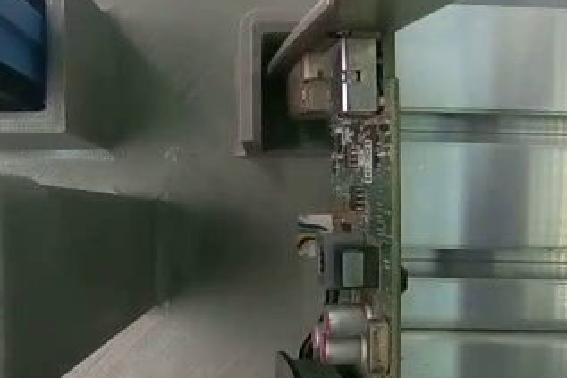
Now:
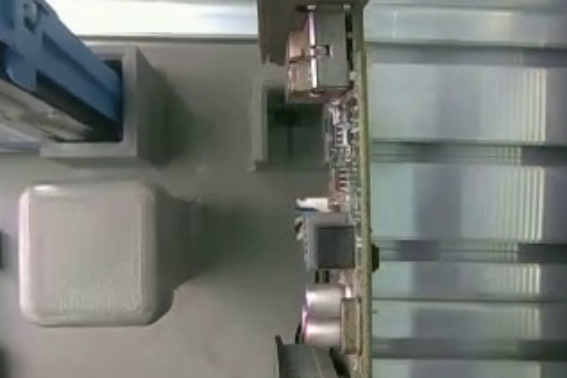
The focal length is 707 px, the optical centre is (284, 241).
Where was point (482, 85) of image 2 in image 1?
[556, 35]
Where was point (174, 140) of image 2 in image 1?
[131, 111]
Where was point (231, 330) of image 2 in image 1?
[211, 374]
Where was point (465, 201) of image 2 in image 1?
[533, 196]
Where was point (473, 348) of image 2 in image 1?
out of view
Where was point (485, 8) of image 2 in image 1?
out of view
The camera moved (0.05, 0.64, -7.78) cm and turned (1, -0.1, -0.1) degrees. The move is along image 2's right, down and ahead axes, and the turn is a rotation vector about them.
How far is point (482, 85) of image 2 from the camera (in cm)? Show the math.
Same point in image 1: (556, 35)
Lens distortion: small
With the camera's turn undone = (556, 35) rotated by (-1, 0.1, 0.1) degrees = (556, 49)
Disparity in x = 556 − 482 = 74 px
Pixels from centre = 556 − 284 = 272 px
Depth = (focal length × move right − pixels from centre × move ahead) / disparity = (707 × 0.05 − 272 × (-7.78)) / 74 = (35.35 − (-2116.16)) / 74 = 2151.51 / 74 = 29.1 cm
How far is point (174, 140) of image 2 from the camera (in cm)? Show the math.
Same point in image 1: (131, 111)
Lens distortion: small
With the camera's turn undone = (131, 111) rotated by (-1, 0.1, 0.1) degrees = (133, 123)
Disparity in x = 133 − 174 = -41 px
Pixels from centre = 133 − 284 = -151 px
Depth = (focal length × move right − pixels from centre × move ahead) / disparity = (707 × 0.05 − (-151) × (-7.78)) / (-41) = (35.35 − 1174.78) / (-41) = -1139.43 / (-41) = 27.8 cm
